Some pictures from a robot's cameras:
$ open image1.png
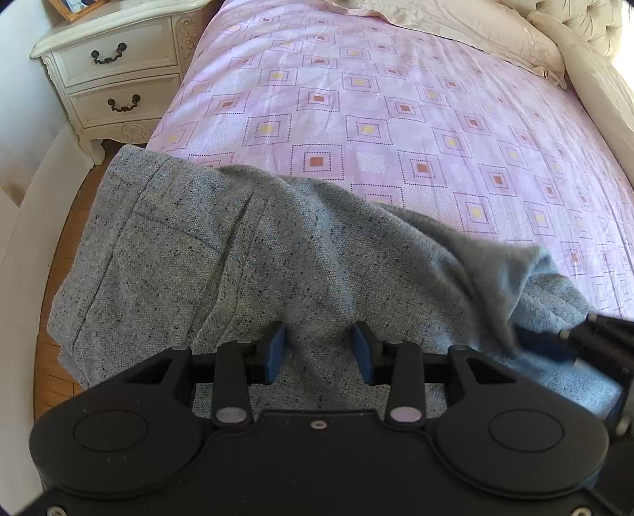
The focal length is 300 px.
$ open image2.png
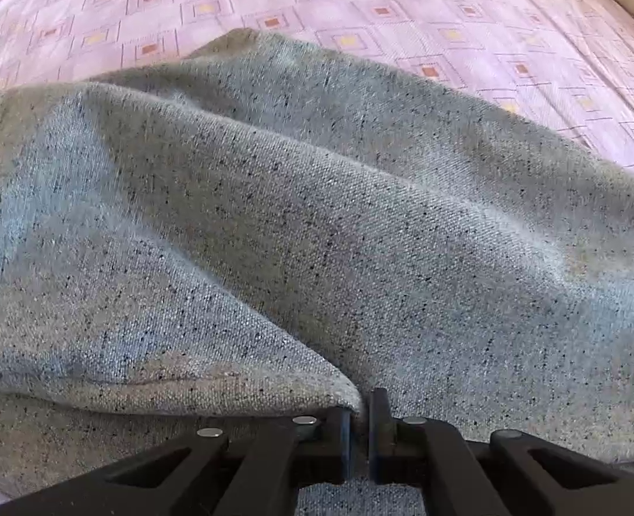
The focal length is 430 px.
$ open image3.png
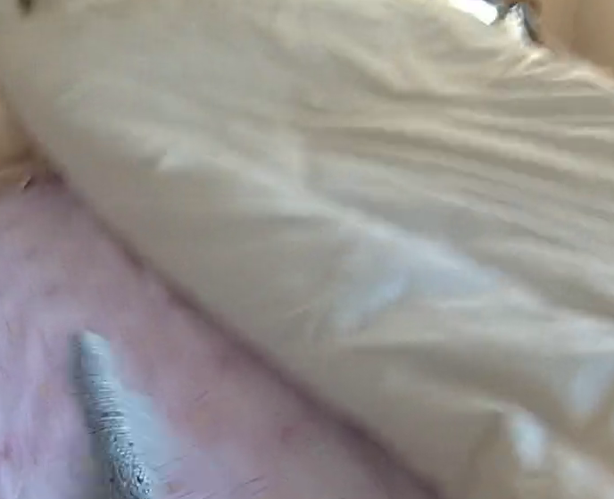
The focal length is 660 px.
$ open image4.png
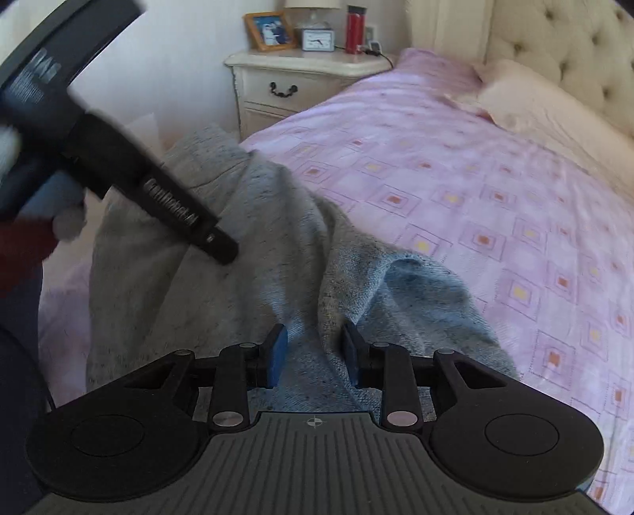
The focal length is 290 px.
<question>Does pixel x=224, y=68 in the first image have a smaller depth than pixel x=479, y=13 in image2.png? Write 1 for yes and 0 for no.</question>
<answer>1</answer>
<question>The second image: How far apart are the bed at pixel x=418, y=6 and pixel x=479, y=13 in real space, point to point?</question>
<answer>about 2.2 inches</answer>
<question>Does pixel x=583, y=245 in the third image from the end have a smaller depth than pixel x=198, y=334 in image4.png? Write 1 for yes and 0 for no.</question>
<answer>0</answer>
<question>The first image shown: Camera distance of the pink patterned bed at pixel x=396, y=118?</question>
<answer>about 9.6 inches</answer>
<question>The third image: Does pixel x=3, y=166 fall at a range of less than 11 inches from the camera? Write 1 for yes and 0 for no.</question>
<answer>0</answer>
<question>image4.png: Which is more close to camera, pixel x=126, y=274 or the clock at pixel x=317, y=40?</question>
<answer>pixel x=126, y=274</answer>
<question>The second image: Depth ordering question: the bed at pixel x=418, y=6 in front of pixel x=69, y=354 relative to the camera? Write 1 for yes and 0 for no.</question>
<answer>0</answer>
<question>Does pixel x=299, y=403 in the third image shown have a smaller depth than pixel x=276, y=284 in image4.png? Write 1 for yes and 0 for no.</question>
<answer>0</answer>
